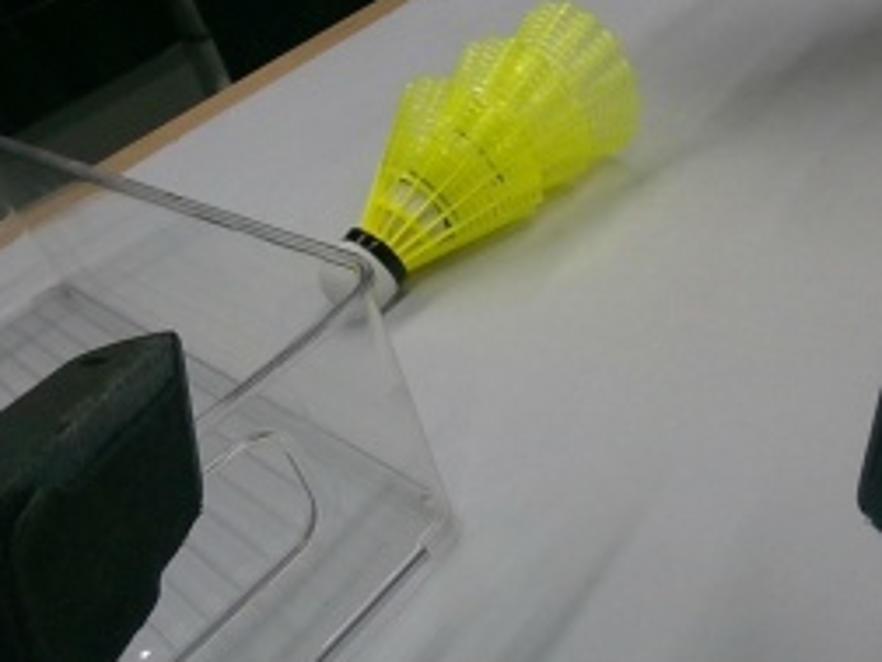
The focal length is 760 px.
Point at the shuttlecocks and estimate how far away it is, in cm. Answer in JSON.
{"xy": [505, 131], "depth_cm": 26.8}
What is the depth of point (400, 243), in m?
0.267
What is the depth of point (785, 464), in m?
0.189
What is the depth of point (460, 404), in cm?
23.1
